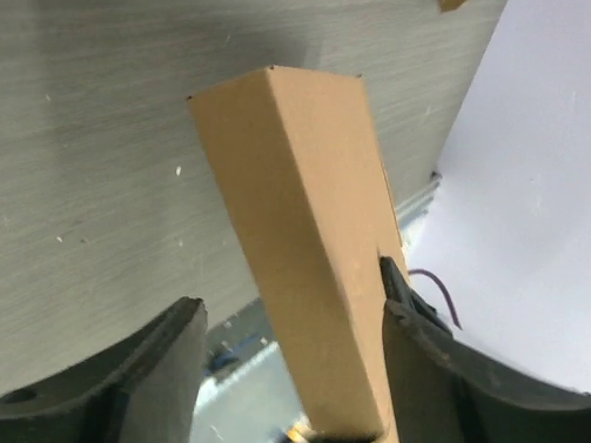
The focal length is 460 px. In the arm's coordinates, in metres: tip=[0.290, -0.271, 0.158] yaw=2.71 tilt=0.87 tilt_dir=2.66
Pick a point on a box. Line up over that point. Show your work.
Box: at (302, 222)
Going straight down, the gripper lands at: (44, 124)
Gap right in the picture: about 0.022 m
Gap up in the picture: about 0.010 m (measured parallel to the ground, though from here the point appears below the landing spot)
Picture right, in the arm's axes = (cos(yaw), sin(yaw)) = (cos(2.71), sin(2.71)) = (-0.908, 0.418)
Picture up, in the arm's axes = (-sin(yaw), cos(yaw)) = (-0.418, -0.908)
Move = gap right * picture right + gap up * picture up = 0.022 * (-0.908, 0.418) + 0.010 * (-0.418, -0.908) = (-0.024, 0.000) m
Goal = tip + move = (0.290, -0.271) + (-0.024, 0.000) = (0.266, -0.271) m
Distance to move = sqrt((-0.024)^2 + 0.000^2) = 0.024 m
Lined up to begin with (within 0.02 m)? 0.024 >= 0.02, so no
